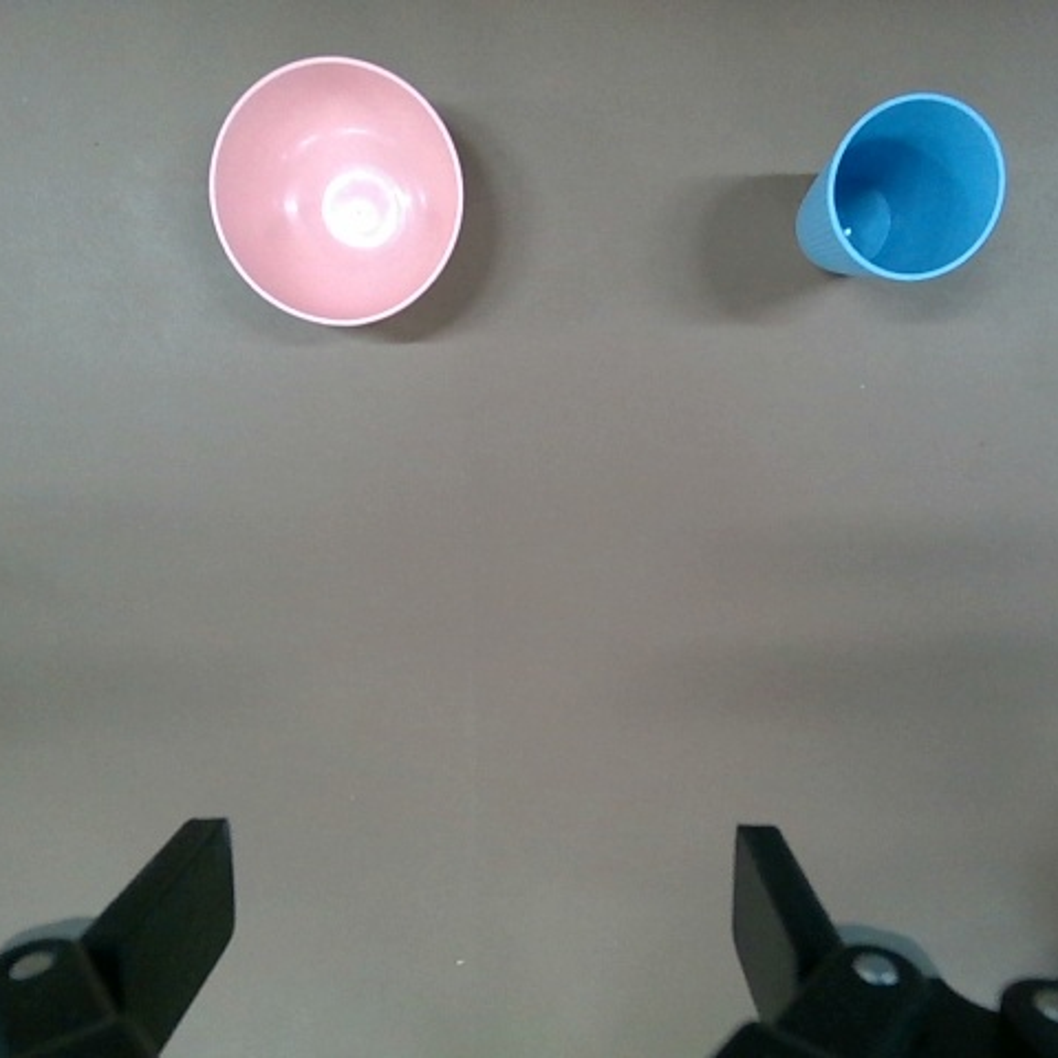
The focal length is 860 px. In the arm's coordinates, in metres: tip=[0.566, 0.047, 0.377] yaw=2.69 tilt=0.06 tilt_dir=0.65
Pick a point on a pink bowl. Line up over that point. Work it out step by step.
Pink bowl: pixel (333, 170)
Spot straight below the gripper: (540, 525)
Gap right in the picture ≈ -0.118 m
Gap up in the picture ≈ 0.212 m
Picture right, in the arm's axes = (cos(yaw), sin(yaw)) = (cos(2.69), sin(2.69)) = (-0.900, 0.436)
Picture up, in the arm's axes = (-sin(yaw), cos(yaw)) = (-0.436, -0.900)
Move = gap right * picture right + gap up * picture up = -0.118 * (-0.900, 0.436) + 0.212 * (-0.436, -0.900) = (0.014, -0.242) m
Target = tip + move = (0.566, 0.047) + (0.014, -0.242) = (0.580, -0.195) m
Length of the move = sqrt(0.014^2 + (-0.242)^2) = 0.242 m
Lined up to begin with (within 0.02 m)? 0.242 >= 0.02, so no
